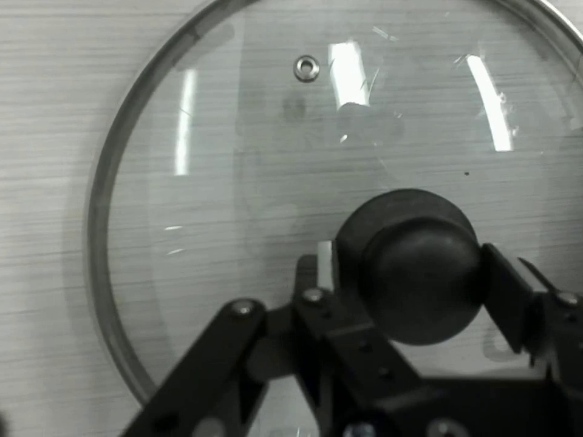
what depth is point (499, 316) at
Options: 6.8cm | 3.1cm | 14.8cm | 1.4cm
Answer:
14.8cm
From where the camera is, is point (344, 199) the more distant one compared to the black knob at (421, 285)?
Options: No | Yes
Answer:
Yes
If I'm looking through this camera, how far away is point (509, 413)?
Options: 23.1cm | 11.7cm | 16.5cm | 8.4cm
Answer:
8.4cm
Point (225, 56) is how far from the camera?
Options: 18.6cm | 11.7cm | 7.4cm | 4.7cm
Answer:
18.6cm
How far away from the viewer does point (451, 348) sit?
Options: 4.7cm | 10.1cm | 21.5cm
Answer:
21.5cm
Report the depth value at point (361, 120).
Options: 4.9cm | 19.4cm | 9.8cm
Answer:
19.4cm
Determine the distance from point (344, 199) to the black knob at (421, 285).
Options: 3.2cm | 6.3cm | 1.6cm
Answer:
6.3cm
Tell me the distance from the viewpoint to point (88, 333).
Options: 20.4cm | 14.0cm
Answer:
20.4cm
